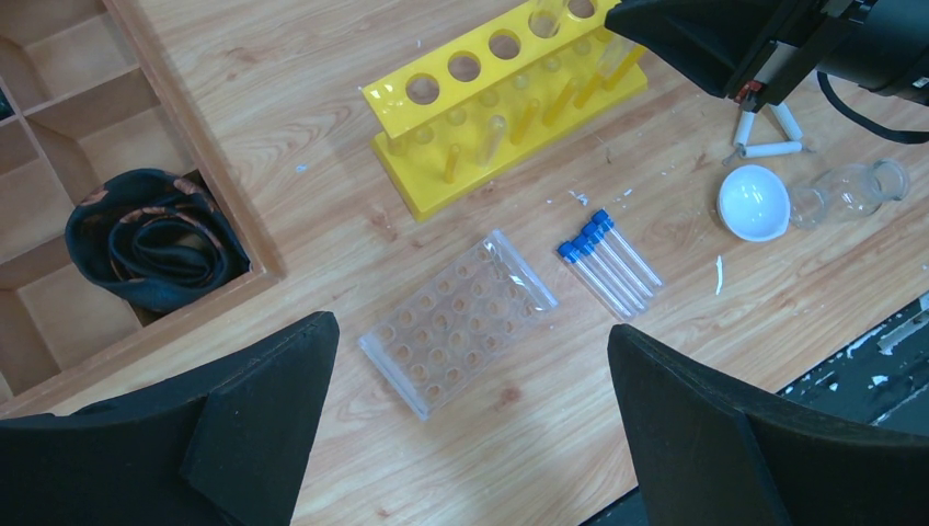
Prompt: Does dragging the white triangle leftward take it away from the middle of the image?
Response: no

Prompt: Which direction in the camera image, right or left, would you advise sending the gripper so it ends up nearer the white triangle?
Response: right

